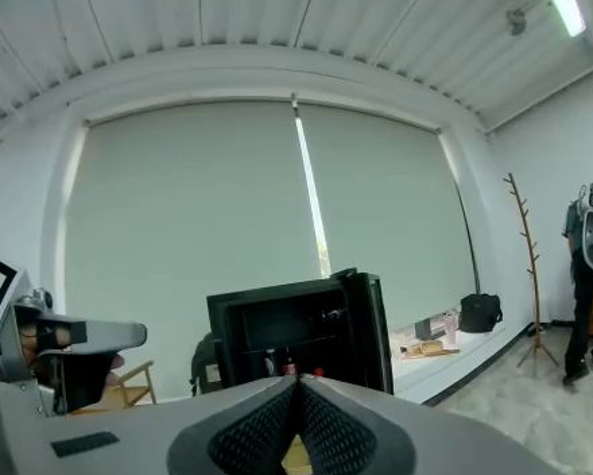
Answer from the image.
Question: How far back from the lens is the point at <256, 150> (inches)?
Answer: 55.2 in.

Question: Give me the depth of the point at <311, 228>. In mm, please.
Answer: Depth: 1343 mm.

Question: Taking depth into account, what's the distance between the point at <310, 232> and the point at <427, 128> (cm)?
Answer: Approximately 199.2 cm.

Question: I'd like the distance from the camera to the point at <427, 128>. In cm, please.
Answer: About 201.2 cm.

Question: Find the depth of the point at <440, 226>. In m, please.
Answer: That's 1.661 m.

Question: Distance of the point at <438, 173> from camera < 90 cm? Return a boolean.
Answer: False

